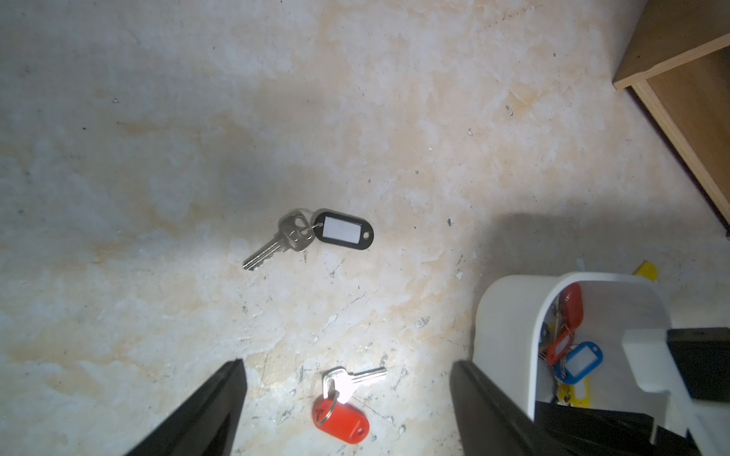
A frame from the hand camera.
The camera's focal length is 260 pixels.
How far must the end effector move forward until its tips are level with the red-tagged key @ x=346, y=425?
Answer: roughly 4.6 cm
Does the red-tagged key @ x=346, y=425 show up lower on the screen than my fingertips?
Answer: yes
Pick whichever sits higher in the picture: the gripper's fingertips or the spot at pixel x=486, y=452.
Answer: the gripper's fingertips
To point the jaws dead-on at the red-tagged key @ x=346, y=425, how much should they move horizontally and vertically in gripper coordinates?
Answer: left by 0.8 cm, down by 12.3 cm
